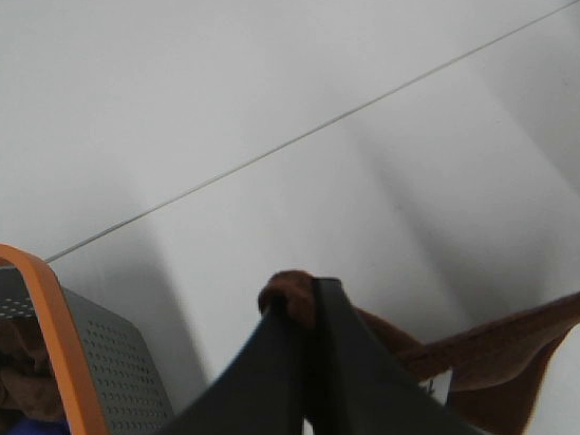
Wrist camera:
- I'm trying to figure out how much farther back the surface at (x=109, y=30) is than the surface at (x=476, y=58). Any idea in mm? Digits only.
= 117
- Estimate the camera's range to the surface at (x=426, y=6). Answer in mm. Digits only.
= 624
- Give an estimate of the distance between the surface at (x=521, y=150) and the surface at (x=254, y=180). Answer in mm. Digits only.
= 286
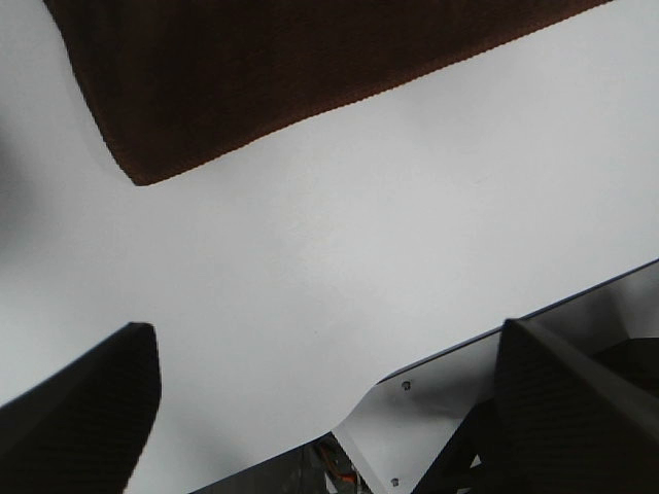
- I'm trying to figure out how much farther back the surface at (x=449, y=363) is than the surface at (x=31, y=268). Any idea in mm? Digits only.
= 61
- Estimate the camera's range to the surface at (x=94, y=55). Answer in mm. Digits only.
= 187
- Give an estimate of the distance between the surface at (x=440, y=212) and the surface at (x=334, y=113). Answer in mm. Digits only.
= 71
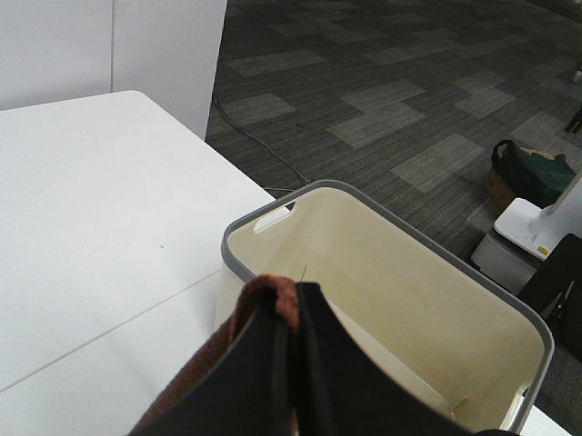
- I'm trying to figure out how much farther back the surface at (x=337, y=117) is than the surface at (x=336, y=156). Any idea in mm? Digits only.
= 414
- Estimate the camera's range to the surface at (x=295, y=72). Answer in mm. Digits only.
= 3516
- Give an estimate of the distance between the surface at (x=337, y=117) and the surface at (x=115, y=154). Answer in mm. Digits only.
= 2285
